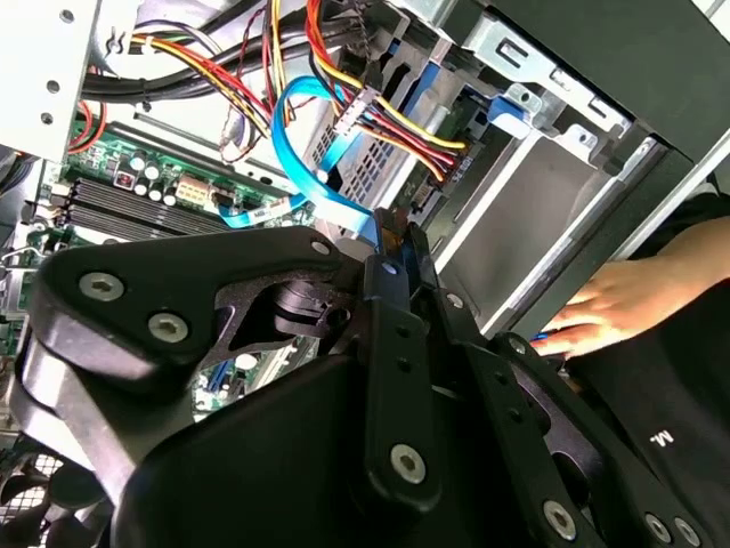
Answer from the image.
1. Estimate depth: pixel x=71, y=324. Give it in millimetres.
Somewhere near 65mm.
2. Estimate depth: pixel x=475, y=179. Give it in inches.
I'd estimate 7.7in.
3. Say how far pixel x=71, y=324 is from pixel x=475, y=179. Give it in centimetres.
~16.5cm
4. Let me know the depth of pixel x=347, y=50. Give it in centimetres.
Around 26.9cm.
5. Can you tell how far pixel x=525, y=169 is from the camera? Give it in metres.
That's 0.271m.
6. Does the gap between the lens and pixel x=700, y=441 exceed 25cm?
yes
